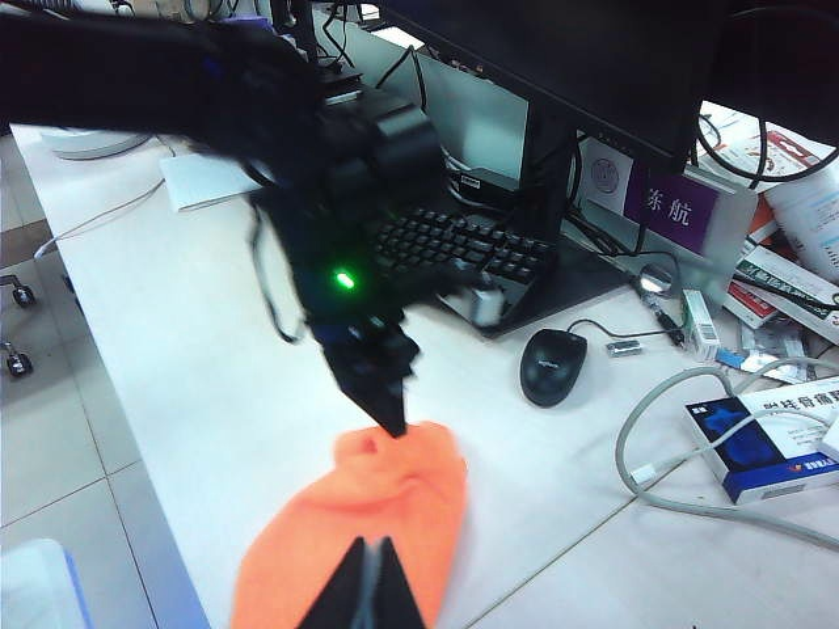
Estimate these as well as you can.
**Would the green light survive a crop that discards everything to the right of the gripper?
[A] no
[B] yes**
B

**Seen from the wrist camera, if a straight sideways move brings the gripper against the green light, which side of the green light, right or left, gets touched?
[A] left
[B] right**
B

